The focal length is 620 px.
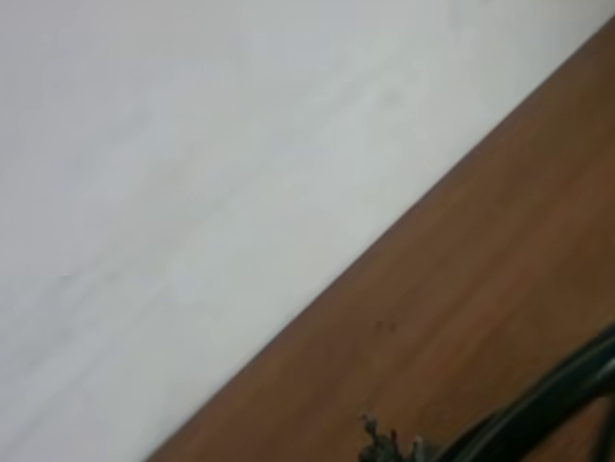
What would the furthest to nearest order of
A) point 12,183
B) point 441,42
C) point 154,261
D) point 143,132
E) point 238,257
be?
point 441,42, point 238,257, point 154,261, point 143,132, point 12,183

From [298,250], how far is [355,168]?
0.079m

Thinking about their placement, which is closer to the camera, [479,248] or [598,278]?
[598,278]

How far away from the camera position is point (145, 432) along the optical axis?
1.510ft

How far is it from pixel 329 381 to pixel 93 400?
0.155 meters

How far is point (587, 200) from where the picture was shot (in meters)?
0.457

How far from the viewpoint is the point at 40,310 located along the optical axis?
1.292 ft

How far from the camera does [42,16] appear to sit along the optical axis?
13.71 inches

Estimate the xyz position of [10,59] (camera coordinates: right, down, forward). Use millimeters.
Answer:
(-148, -86, 346)

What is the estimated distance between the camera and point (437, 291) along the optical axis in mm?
457

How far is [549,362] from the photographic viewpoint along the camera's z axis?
14.63 inches

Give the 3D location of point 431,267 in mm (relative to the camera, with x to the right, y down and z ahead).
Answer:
(99, 29, 478)

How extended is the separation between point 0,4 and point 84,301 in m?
0.171

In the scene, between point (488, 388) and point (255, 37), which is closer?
point (488, 388)

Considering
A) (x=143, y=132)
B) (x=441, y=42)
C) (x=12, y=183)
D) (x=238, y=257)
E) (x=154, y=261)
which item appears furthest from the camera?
(x=441, y=42)

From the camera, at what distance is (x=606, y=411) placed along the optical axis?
33.2 cm

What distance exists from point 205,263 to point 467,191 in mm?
230

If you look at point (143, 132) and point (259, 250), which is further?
point (259, 250)

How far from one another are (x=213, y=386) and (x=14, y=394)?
134 mm

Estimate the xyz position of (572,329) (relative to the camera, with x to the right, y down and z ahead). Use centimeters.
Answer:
(17.4, 6.5, 38.1)

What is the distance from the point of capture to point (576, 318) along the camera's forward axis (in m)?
0.385

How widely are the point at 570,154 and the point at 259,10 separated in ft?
0.917

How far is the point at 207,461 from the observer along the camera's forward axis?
1.442 feet
